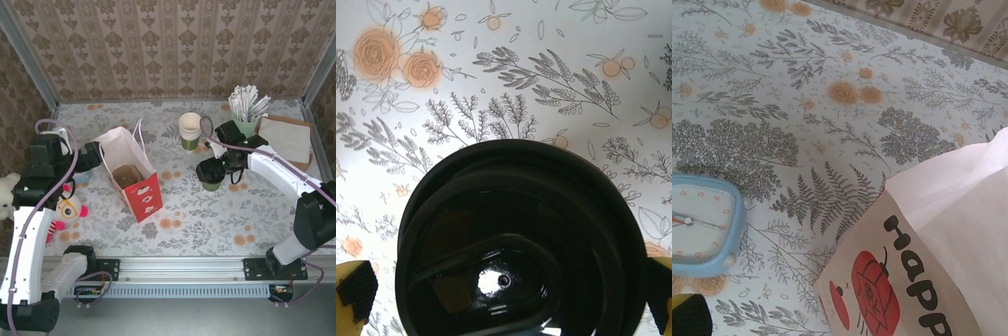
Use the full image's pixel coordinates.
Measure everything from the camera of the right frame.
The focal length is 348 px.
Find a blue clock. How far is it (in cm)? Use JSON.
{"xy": [685, 232], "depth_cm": 31.6}
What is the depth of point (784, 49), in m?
0.480
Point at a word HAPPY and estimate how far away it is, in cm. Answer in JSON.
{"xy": [930, 301], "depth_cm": 13.7}
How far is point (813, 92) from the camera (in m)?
0.463
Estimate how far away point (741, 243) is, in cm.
35.8
